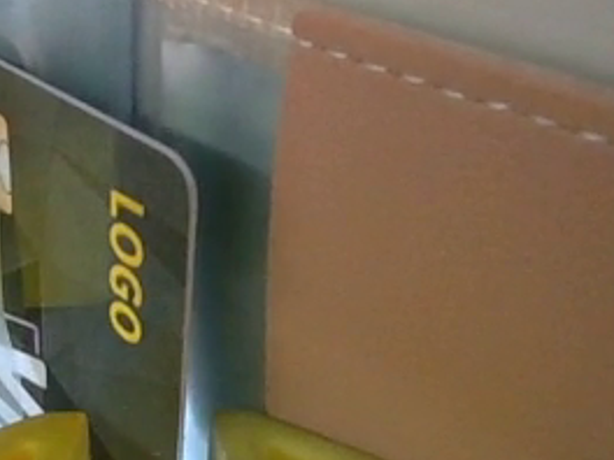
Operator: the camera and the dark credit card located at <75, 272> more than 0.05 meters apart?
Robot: yep
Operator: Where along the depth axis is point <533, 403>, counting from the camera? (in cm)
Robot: I'd say 7.3 centimeters.
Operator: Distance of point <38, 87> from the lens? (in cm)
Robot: Maybe 7.8 centimeters.
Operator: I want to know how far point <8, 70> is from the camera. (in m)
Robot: Roughly 0.079 meters.
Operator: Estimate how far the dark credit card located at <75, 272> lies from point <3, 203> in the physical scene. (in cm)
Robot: The distance is about 1.1 centimeters.
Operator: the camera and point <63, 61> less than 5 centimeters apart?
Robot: nope
